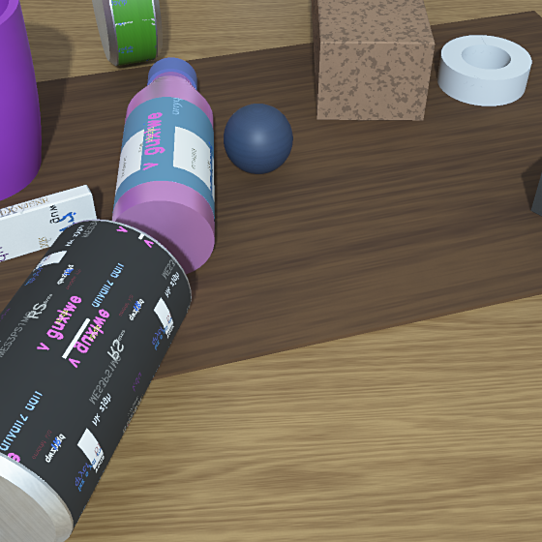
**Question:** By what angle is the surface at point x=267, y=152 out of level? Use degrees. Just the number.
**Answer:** 79

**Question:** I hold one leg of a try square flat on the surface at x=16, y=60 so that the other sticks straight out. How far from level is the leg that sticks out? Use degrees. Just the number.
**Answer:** 1

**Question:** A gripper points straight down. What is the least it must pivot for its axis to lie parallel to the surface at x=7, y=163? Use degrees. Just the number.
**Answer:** 9

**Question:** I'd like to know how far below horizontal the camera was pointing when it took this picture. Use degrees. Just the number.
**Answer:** 44

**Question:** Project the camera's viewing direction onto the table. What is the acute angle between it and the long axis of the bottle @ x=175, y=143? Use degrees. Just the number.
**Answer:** 3

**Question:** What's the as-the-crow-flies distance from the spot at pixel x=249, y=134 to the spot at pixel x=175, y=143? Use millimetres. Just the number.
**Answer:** 51

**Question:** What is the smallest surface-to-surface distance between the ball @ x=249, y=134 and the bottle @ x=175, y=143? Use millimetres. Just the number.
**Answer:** 5

